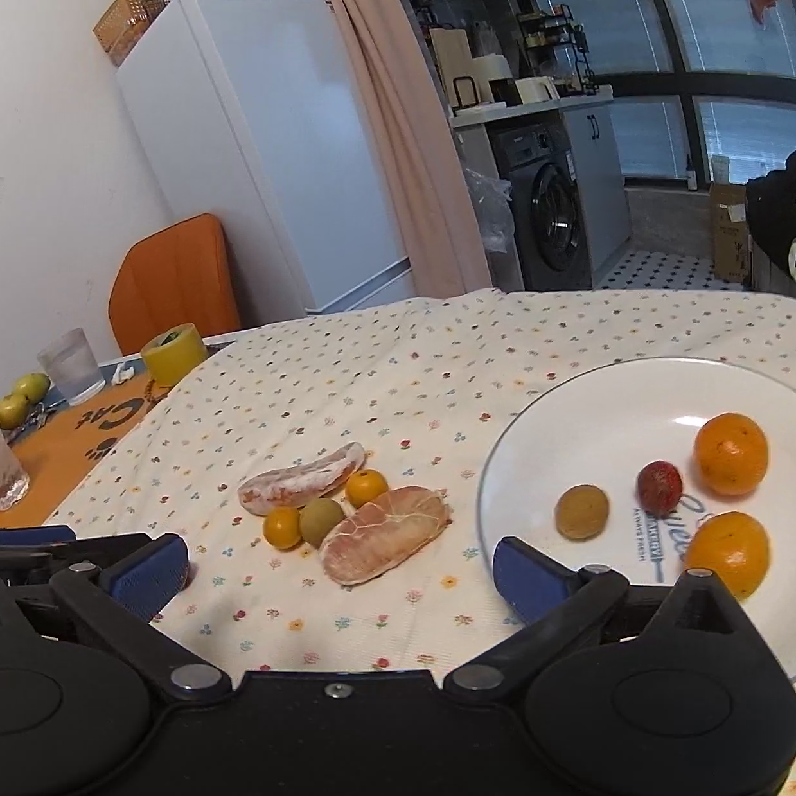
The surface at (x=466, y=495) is 0 centimeters above the table.
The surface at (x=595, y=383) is 4 centimeters above the table.
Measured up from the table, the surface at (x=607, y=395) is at 3 centimeters.
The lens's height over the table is 19 centimeters.
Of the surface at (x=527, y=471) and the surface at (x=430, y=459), the surface at (x=430, y=459) is lower.
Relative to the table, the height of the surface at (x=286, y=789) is 15 centimeters.
